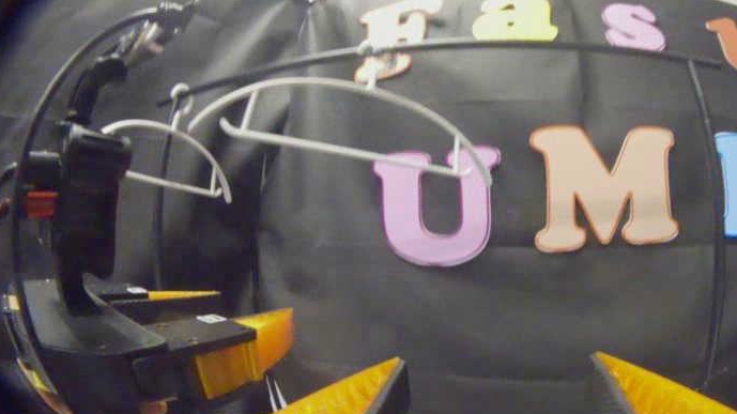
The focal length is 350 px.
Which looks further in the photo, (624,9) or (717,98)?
(624,9)

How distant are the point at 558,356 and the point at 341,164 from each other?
0.75 metres

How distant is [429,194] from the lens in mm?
770

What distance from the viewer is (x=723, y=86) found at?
1.569 feet

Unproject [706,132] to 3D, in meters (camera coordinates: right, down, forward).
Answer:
(0.430, -0.128, 0.276)

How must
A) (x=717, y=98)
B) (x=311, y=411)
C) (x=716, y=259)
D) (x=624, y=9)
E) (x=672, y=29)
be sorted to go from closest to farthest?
(x=311, y=411) → (x=716, y=259) → (x=717, y=98) → (x=672, y=29) → (x=624, y=9)

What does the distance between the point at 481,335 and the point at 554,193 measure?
0.40 meters

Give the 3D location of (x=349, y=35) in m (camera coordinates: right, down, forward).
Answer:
(-0.109, -0.602, 0.969)

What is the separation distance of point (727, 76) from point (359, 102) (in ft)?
3.46

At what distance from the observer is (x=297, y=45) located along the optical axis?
102.2 cm

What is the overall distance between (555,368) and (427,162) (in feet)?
2.05

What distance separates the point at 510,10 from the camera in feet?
2.57

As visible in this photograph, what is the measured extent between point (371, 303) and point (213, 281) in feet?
1.34

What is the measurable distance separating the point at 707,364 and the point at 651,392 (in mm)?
406

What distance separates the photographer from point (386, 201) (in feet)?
2.66

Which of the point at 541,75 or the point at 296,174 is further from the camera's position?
the point at 296,174

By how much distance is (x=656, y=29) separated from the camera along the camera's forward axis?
0.59 m

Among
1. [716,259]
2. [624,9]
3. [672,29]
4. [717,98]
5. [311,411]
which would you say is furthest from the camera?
[624,9]

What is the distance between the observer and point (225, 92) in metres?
0.86

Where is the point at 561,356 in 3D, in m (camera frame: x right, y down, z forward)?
(0.402, 0.387, 0.604)

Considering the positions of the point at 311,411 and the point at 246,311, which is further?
the point at 246,311

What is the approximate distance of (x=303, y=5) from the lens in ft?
3.41

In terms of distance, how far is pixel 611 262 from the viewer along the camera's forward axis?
0.58 metres
